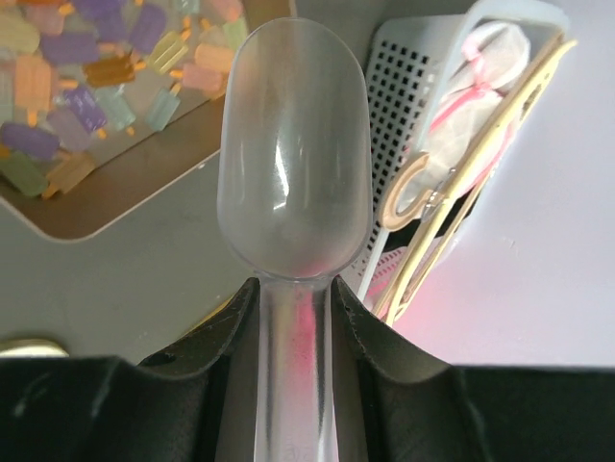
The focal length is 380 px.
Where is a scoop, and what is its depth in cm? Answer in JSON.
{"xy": [295, 183], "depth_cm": 14.0}
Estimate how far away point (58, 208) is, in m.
0.224
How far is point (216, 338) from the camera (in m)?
0.087
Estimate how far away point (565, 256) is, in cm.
49.5
